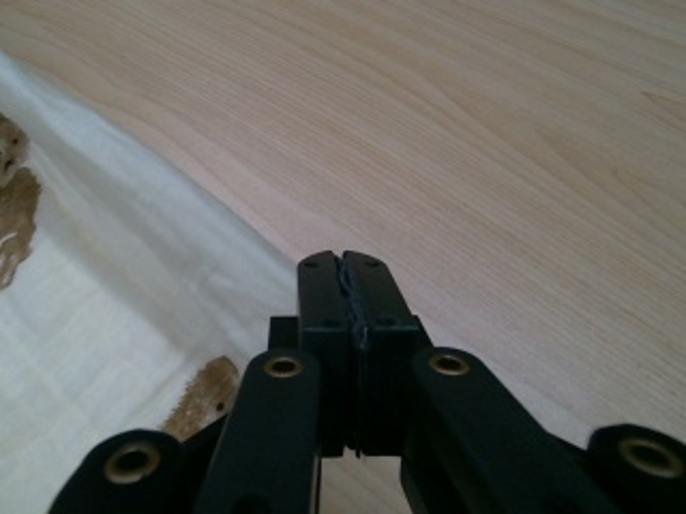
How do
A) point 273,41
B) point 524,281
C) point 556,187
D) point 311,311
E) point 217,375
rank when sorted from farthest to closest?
point 273,41 > point 556,187 > point 524,281 > point 217,375 > point 311,311

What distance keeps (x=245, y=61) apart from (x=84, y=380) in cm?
16.8

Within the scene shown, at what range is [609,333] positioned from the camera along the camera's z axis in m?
0.166

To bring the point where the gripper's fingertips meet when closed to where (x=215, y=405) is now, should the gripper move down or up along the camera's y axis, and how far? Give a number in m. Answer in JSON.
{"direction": "down", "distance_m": 0.037}

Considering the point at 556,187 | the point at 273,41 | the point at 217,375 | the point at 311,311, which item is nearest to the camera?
the point at 311,311

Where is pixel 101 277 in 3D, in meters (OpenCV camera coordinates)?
(-0.089, 0.007, 0.163)

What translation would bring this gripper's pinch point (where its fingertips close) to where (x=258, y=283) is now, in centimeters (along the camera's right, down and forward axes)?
(-2.8, 0.3, 4.7)

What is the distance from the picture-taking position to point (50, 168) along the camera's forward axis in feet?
0.595

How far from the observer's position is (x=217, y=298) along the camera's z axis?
158 mm

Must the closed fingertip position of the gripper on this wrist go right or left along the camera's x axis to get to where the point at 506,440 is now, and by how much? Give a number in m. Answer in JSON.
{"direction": "right", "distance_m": 0.021}

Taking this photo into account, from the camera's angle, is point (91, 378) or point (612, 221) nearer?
point (91, 378)

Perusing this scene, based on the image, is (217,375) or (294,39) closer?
(217,375)

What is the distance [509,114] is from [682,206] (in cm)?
7.8

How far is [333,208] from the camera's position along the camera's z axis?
7.35 inches

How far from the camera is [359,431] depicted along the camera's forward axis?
0.078 m

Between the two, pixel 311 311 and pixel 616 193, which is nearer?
pixel 311 311

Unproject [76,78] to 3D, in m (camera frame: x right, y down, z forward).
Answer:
(-0.133, -0.090, 0.220)

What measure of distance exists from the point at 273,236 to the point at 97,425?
0.088 meters

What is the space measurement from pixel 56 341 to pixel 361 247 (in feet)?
0.370

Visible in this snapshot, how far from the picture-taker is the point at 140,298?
0.160 m

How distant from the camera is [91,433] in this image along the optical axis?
5.36 inches

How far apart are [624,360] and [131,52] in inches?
10.06

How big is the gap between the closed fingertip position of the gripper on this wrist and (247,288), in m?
0.056

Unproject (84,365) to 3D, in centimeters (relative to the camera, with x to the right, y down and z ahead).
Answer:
(-8.6, 3.6, 14.7)

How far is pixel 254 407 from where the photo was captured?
60 mm

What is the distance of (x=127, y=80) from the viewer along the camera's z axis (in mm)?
220

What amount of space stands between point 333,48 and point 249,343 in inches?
6.56
